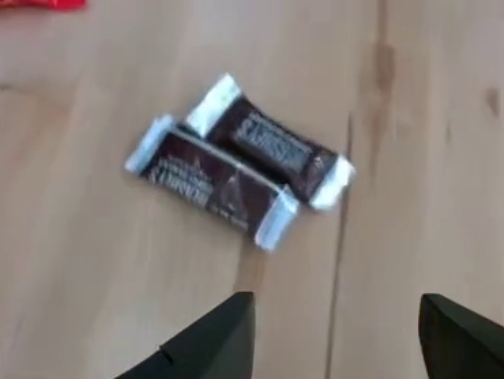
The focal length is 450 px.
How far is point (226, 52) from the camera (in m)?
0.228
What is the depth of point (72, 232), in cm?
18.6
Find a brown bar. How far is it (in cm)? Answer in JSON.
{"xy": [175, 161], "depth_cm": 19.5}
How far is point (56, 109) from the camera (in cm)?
20.1
